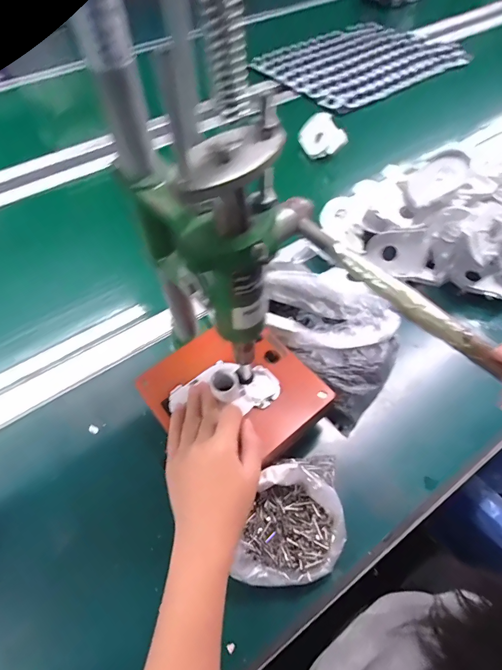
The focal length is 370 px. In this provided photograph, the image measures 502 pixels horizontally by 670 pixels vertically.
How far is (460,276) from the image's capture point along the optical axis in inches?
20.26

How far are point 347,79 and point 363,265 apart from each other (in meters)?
0.808

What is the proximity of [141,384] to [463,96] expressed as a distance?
1.132 metres

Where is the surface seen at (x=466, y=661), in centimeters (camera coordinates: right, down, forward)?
(13.6, 20.6, 23.4)

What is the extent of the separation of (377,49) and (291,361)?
3.214 feet

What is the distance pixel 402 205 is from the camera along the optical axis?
53.4 cm

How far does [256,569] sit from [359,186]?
541 mm

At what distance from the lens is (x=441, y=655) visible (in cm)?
25.3

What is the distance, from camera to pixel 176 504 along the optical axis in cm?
30.6

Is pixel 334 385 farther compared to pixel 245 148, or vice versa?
pixel 334 385

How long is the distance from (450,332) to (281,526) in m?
0.235

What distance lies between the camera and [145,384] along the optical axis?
0.388 meters

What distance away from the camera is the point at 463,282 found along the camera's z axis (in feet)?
1.691

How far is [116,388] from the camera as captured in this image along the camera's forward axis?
45.3cm

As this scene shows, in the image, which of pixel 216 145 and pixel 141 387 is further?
pixel 141 387

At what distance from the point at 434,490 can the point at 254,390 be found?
20.9 centimetres

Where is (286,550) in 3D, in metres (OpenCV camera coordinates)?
(0.033, 0.198, 0.342)

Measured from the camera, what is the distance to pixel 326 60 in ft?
3.038

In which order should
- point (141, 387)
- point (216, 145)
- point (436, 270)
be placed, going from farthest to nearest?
1. point (436, 270)
2. point (141, 387)
3. point (216, 145)

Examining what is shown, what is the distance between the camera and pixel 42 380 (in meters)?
0.511

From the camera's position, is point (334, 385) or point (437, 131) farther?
point (437, 131)

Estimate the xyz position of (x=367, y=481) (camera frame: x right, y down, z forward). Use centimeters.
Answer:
(12.8, 16.1, 40.9)

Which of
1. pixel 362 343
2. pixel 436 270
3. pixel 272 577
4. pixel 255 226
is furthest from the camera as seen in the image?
pixel 436 270
